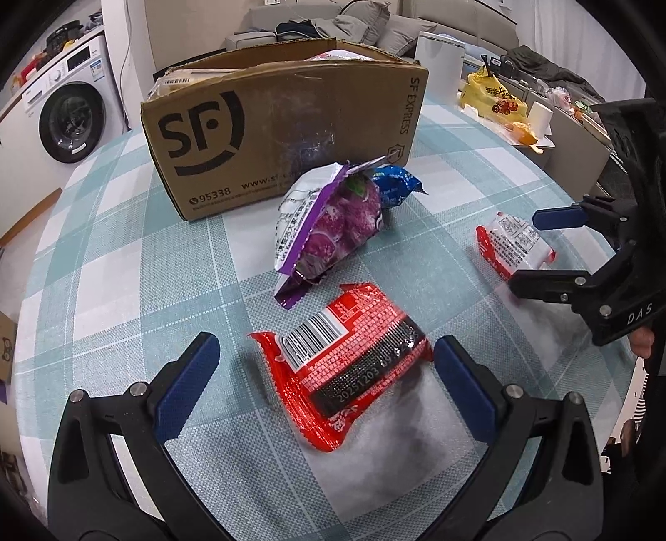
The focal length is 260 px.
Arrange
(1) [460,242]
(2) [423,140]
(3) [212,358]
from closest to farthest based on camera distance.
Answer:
1. (3) [212,358]
2. (1) [460,242]
3. (2) [423,140]

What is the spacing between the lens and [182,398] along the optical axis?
0.07 meters

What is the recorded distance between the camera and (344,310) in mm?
131

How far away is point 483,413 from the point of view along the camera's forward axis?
60 millimetres

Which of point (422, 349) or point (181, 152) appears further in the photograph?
point (181, 152)

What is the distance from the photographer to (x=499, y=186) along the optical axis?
0.854 ft

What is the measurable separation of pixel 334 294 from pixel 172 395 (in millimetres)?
123

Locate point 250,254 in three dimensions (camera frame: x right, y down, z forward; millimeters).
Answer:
(-59, -5, 193)

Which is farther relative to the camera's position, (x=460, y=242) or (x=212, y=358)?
(x=460, y=242)

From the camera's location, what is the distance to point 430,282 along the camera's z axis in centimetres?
17.6

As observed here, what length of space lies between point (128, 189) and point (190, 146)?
7.46 inches

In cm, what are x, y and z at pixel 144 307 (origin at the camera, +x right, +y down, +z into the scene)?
(-14.3, 3.6, 16.2)

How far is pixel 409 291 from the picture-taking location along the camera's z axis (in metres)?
0.17

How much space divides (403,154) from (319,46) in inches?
7.80

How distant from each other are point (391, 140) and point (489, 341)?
0.20 m

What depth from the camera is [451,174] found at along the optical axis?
263 millimetres

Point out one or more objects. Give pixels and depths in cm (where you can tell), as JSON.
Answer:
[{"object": "washing machine", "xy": [71, 121]}, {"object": "red snack packet", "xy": [346, 366], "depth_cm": 11.5}, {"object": "blue packet", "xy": [396, 183], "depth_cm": 18.3}, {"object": "yellow bag", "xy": [495, 100], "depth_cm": 64.8}, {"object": "purple bag", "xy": [329, 225], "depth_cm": 12.8}, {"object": "brown SF cardboard box", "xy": [283, 125], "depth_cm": 17.3}]

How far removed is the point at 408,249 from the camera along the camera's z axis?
194 millimetres
